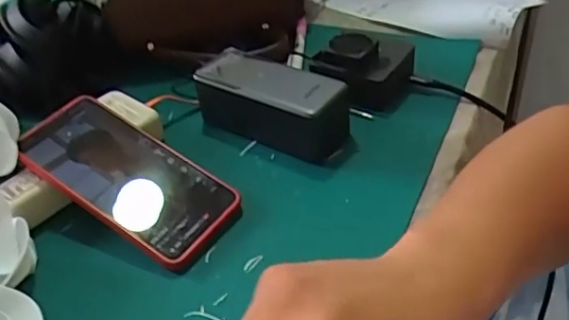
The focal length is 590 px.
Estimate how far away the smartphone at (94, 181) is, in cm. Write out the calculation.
Opposite edges: (46, 119), (215, 239)
Real span parallel to the image plane ≈ 15.2 cm
Apparent span = √((215 - 46)² + (239 - 119)²) = 207 px
Distance = focal length × real span / apparent span = 590 × 15.2 / 207 = 43.3 cm
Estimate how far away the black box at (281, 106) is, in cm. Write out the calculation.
Opposite edges: (194, 85), (350, 129)
Real span parallel to the image plane ≈ 13.3 cm
Apparent span = √((350 - 194)² + (129 - 85)²) = 162 px
Distance = focal length × real span / apparent span = 590 × 13.3 / 162 = 48.4 cm
